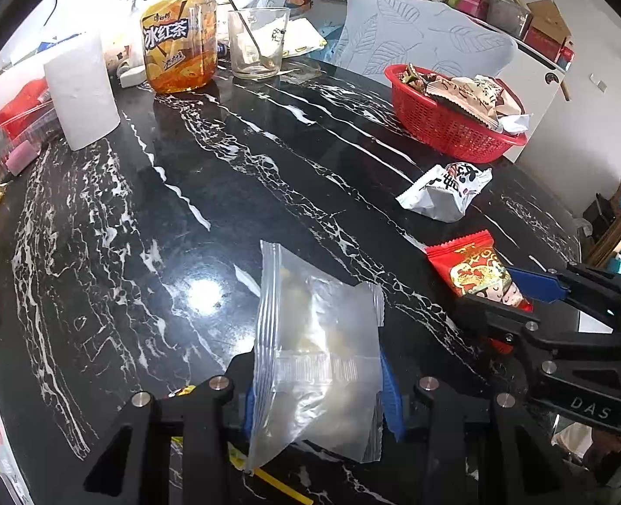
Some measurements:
Camera distance of pixel x=175, y=198 (mm)? Just the number.
175
Camera distance of pixel x=334, y=205 (mm)? Just the number.
183
Camera distance of pixel x=349, y=486 (mm)? Just the number.
87
Camera distance of pixel x=227, y=329 (mm)? Just the number.
127
